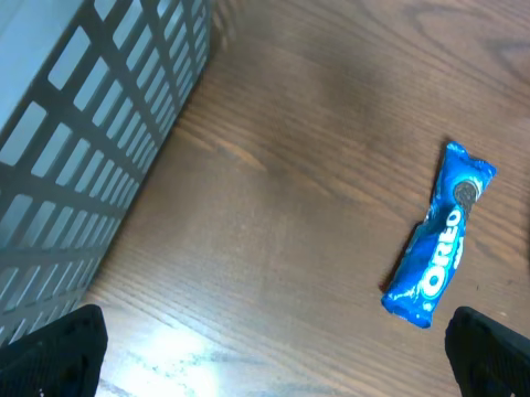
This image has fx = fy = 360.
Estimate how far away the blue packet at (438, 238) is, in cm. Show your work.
True size ~ 18.1 cm
Edges: (404, 318), (473, 158)
Size in the image = sqrt((473 - 404)**2 + (318 - 158)**2) = 174 px
Depth = focal length * true size / size in the image = 360 * 18.1 / 174 = 37.4 cm
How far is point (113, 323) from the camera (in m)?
0.343
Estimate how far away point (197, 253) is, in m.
0.361
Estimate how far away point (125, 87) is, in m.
0.222
